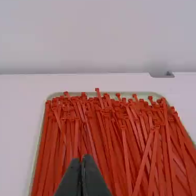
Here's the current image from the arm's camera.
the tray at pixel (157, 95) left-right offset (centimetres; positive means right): +17.5
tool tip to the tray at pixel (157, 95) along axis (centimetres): 34.1
